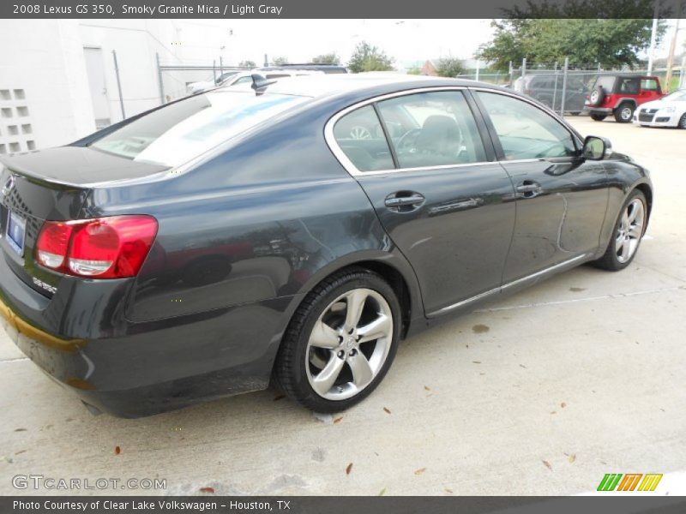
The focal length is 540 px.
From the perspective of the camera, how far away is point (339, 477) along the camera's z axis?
7.59 feet

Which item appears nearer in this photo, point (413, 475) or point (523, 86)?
point (413, 475)

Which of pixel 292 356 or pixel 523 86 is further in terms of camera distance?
pixel 523 86

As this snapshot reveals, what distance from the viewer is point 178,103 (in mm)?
3305

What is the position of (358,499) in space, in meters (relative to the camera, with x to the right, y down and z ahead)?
(0.06, 0.99, 2.20)

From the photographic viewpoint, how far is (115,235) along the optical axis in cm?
192

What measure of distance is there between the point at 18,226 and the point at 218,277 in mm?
898

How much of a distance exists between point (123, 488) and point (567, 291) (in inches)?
137

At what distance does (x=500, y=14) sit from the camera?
36781 millimetres

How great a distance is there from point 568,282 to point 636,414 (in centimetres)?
189

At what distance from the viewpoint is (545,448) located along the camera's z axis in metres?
2.50

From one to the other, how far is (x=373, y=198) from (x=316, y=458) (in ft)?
4.01

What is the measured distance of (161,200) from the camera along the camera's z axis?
2.05 metres

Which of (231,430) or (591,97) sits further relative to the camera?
(591,97)

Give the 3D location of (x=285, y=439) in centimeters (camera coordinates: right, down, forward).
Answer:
(-27, 86, 255)

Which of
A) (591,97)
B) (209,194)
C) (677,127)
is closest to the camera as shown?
(209,194)

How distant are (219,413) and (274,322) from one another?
0.76 metres

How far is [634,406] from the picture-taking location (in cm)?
282

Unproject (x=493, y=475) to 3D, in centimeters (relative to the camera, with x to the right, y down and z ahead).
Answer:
(65, 94, 233)

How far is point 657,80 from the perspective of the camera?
69.4 ft

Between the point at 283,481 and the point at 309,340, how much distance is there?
1.99 ft

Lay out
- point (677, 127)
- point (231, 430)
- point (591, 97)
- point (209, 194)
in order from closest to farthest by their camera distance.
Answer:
point (209, 194) → point (231, 430) → point (677, 127) → point (591, 97)

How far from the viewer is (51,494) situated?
220 centimetres
